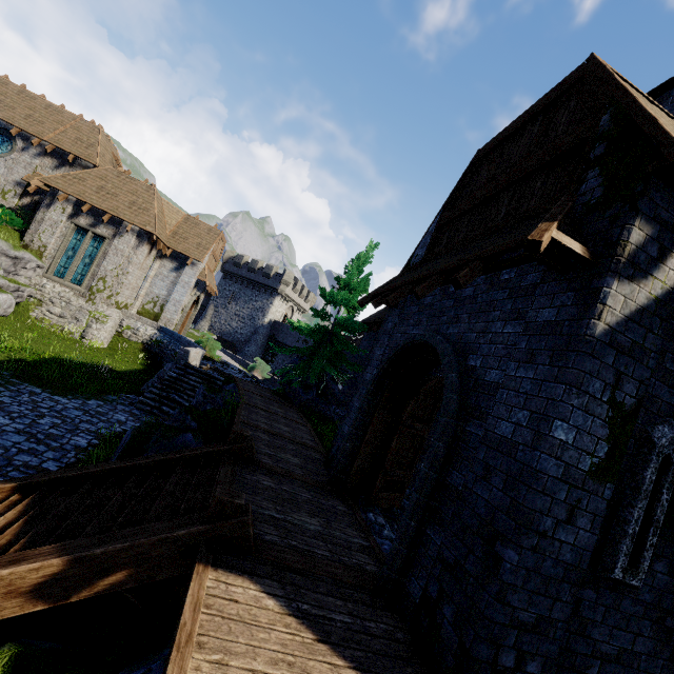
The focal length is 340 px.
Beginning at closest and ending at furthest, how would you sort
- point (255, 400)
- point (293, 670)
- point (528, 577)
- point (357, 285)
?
point (293, 670) → point (528, 577) → point (255, 400) → point (357, 285)

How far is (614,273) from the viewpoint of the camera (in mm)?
3568

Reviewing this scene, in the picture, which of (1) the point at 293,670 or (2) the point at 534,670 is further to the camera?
(2) the point at 534,670

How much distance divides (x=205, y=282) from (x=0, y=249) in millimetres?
10994

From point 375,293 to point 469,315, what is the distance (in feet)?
11.0

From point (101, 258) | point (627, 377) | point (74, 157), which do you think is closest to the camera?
point (627, 377)

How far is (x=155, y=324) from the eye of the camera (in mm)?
22984

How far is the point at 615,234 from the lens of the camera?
3.71 m

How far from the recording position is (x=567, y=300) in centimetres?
394

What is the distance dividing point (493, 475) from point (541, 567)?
904mm

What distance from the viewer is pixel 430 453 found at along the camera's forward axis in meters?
4.75

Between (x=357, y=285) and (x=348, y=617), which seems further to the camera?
(x=357, y=285)

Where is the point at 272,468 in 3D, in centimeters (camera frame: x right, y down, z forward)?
(-141, 286, 736)

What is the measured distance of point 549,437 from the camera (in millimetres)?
3424

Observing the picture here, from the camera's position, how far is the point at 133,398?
14.5 meters

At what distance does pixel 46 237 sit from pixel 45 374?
12.5 m

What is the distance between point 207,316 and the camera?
4784cm

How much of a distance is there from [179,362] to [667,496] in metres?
16.9

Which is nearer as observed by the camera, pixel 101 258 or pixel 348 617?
pixel 348 617

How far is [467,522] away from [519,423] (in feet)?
4.30

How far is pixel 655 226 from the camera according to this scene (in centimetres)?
368

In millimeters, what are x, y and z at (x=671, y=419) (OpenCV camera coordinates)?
(3977, 983, 4008)

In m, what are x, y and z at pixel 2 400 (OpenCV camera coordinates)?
(-9.64, 1.84, 9.71)
